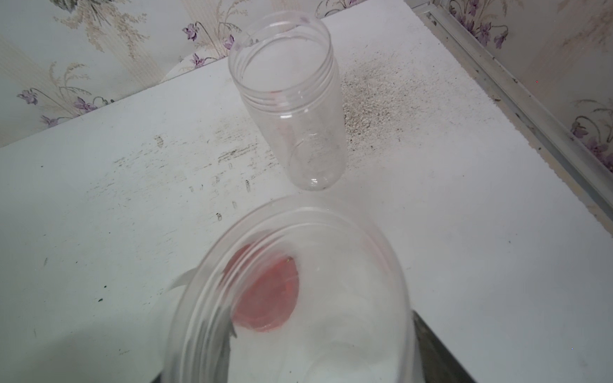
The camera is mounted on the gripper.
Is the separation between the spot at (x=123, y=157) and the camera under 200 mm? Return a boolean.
False
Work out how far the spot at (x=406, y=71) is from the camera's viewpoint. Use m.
0.268 m.
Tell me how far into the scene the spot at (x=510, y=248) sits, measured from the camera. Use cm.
18.1 cm.
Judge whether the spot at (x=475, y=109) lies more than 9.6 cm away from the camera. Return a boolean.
True
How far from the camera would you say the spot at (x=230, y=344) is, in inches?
3.3 in.
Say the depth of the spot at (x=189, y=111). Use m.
0.305 m.
